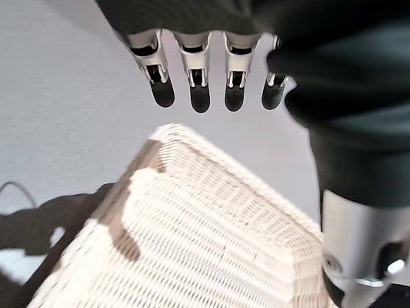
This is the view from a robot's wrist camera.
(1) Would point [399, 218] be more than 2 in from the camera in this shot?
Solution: Yes
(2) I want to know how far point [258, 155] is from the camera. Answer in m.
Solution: 0.514 m
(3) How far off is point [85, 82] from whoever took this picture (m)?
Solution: 0.402 m
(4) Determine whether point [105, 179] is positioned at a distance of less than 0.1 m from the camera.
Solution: No
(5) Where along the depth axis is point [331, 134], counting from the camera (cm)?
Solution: 6.7 cm
